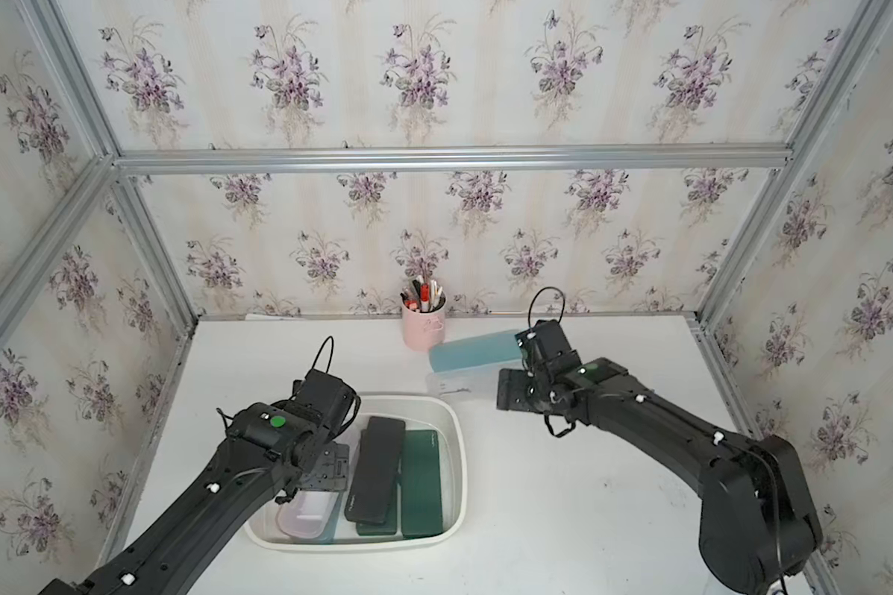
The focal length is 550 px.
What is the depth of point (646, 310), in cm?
127.9
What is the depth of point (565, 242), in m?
1.15
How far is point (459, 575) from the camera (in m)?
0.87
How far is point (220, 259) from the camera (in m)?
1.15
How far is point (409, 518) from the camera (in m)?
0.91
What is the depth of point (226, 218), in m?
1.07
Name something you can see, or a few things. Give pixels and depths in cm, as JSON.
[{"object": "black pencil case", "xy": [374, 473], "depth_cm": 92.8}, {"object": "white plastic storage box", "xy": [408, 462], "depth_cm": 97.4}, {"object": "pink pen cup", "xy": [421, 330], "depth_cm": 111.6}]
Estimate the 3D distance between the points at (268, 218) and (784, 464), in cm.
94.7
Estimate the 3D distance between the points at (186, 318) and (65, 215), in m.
0.42
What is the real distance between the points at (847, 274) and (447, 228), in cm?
68.7
